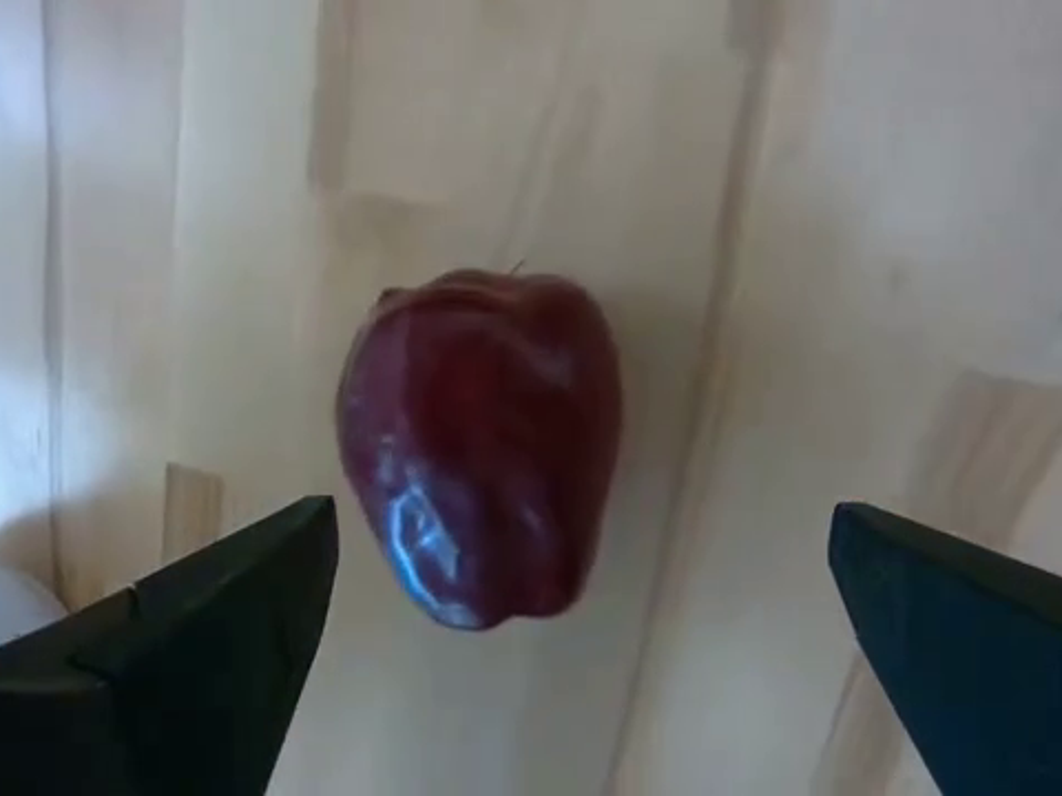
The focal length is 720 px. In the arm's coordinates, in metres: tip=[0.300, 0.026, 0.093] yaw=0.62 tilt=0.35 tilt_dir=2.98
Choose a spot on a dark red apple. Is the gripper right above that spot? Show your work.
Dark red apple: at (476, 474)
Where the gripper would land: (641, 440)
Offset right in the image ≈ -0.028 m
Offset up in the image ≈ 0.002 m
Image right, in the arm's axes = (cos(yaw), sin(yaw)) = (cos(0.62), sin(0.62)) = (0.814, 0.581)
Image up, in the arm's axes = (-sin(yaw), cos(yaw)) = (-0.581, 0.814)
Move = offset right · image right + offset up · image up = -0.028 · (0.814, 0.581) + 0.002 · (-0.581, 0.814) = (-0.024, -0.015) m
Goal = tip + move = (0.300, 0.026) + (-0.024, -0.015) = (0.276, 0.011) m
Length of the move = √((-0.024)² + (-0.015)²) = 0.028 m
Lined up (within 0.02 m)? 0.028 ≥ 0.02, so no
